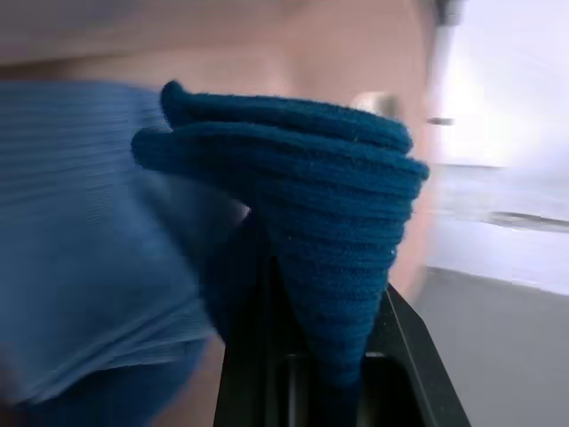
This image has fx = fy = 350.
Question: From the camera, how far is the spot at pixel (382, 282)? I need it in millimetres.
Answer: 59 mm.

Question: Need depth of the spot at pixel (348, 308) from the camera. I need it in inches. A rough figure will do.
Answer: 2 in.

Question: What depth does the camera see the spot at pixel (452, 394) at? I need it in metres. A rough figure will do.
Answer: 0.05 m.

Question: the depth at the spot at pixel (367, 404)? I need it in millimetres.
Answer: 59 mm.

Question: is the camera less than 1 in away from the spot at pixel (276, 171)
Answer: No.

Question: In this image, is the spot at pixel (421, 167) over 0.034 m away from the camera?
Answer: Yes.

